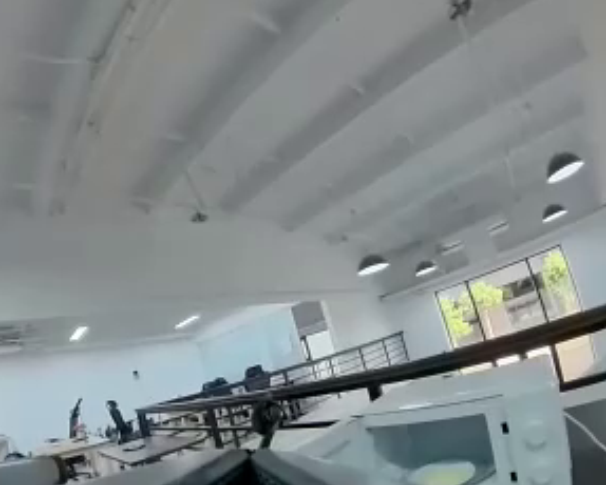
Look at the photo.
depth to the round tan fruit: no round tan fruit in view
